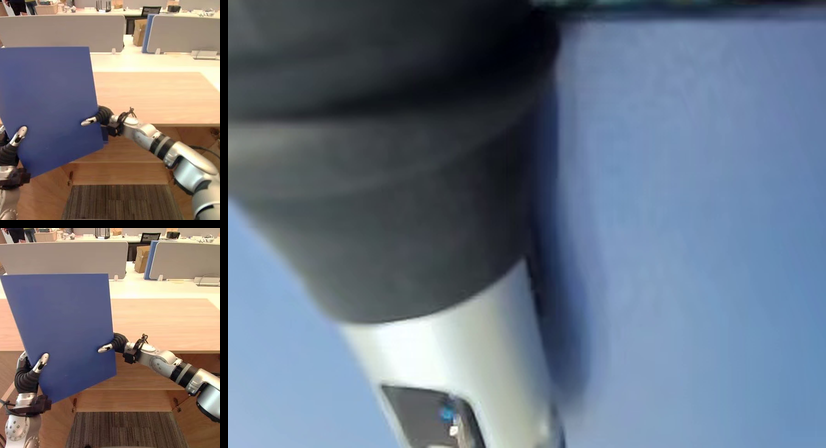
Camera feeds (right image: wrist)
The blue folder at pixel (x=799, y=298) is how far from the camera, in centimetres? 8.3 cm
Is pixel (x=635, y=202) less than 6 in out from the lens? yep
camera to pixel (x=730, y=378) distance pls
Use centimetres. 9.3 cm
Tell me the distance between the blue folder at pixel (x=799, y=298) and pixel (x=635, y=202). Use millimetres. 35 mm
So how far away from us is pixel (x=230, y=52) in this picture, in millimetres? 55 mm
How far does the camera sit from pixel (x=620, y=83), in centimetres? 7.6 cm
